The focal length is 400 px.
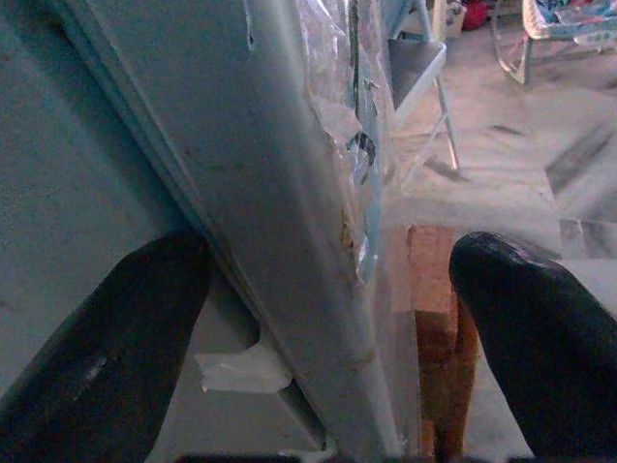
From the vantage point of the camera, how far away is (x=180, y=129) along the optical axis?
6.9 cm

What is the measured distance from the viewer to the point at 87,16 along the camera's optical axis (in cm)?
6.3

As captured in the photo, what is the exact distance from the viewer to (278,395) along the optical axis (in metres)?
0.148

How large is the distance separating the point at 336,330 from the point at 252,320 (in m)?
0.026

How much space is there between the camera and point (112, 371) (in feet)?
0.200

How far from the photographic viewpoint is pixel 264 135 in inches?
2.69

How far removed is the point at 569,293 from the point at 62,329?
87 mm

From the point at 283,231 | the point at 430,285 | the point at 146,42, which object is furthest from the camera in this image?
the point at 430,285

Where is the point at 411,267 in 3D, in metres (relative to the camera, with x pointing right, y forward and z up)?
(0.198, 0.761, -0.071)

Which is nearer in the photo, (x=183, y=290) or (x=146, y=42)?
(x=146, y=42)

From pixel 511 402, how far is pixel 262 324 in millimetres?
62

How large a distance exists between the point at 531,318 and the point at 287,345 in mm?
64

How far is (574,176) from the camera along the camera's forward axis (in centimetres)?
107.3

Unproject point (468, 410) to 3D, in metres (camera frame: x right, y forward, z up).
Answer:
(0.314, 0.767, -0.351)

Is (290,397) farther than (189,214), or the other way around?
(290,397)

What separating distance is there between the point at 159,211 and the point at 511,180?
3.934ft

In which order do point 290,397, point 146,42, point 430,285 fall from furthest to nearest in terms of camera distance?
point 430,285 > point 290,397 > point 146,42

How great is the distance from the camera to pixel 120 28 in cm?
6.0

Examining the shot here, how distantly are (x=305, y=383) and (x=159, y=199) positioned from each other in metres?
0.079

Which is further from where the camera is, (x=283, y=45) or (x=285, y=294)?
(x=285, y=294)

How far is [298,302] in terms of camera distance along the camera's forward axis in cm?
9.7

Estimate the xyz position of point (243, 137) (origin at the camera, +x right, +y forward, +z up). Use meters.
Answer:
(-0.011, 0.069, 0.016)

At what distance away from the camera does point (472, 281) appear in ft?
0.300
